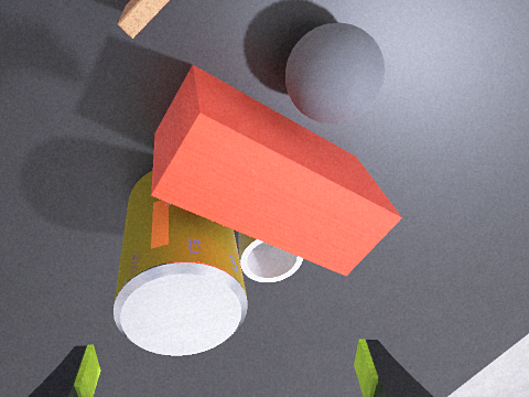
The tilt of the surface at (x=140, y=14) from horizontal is 0°.
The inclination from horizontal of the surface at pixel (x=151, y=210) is 90°.
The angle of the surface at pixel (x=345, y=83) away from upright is 79°.
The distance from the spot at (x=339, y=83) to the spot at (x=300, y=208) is 7 cm.
